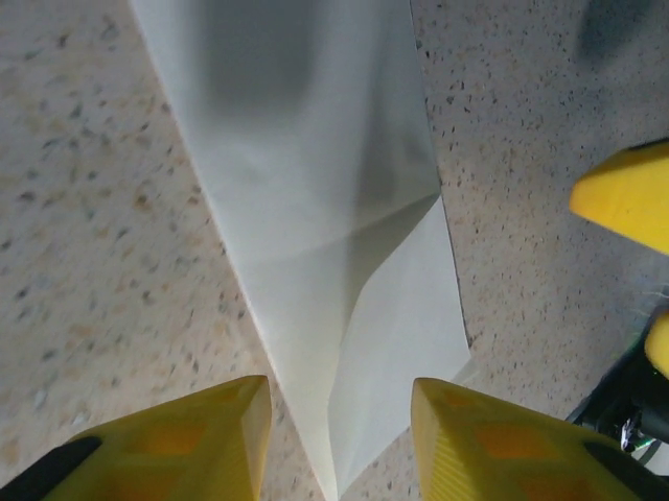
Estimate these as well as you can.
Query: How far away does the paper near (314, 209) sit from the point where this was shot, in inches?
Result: ~5.2 inches
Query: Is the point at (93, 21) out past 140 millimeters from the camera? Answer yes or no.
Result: No
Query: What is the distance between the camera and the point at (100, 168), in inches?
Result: ~3.7 inches
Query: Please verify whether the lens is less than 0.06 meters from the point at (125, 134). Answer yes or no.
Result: No
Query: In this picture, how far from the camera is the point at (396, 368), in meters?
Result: ~0.171 meters
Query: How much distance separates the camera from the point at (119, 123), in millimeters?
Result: ~96 millimeters
